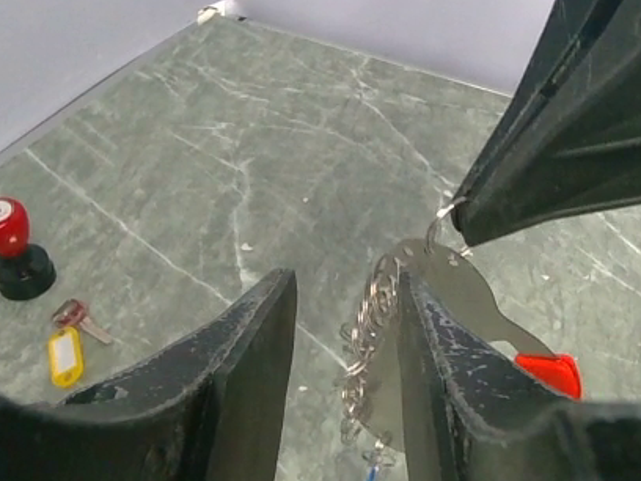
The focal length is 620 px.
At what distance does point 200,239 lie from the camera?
0.53 meters

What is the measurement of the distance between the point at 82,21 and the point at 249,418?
655 mm

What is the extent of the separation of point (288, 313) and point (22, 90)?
23.27 inches

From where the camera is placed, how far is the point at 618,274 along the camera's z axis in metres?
0.51

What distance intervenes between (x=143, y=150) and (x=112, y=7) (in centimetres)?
18.9

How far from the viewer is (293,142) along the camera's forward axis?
24.46 inches

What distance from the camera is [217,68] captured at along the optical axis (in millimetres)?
715

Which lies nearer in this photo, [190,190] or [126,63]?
[190,190]

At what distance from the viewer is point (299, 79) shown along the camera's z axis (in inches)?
27.71

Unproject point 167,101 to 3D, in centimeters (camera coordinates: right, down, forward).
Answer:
(-16.3, -14.9, 66.6)

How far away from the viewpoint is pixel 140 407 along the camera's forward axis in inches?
2.81

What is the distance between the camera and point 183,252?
0.52 meters

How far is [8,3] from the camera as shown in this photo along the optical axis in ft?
1.85

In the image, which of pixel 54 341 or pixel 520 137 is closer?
pixel 520 137

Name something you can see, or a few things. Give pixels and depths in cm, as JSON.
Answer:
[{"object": "blue key", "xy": [374, 469], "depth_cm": 39.3}]

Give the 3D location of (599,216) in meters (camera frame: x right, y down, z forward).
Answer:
(0.261, -0.023, 0.555)

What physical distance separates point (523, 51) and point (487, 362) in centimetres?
69.7
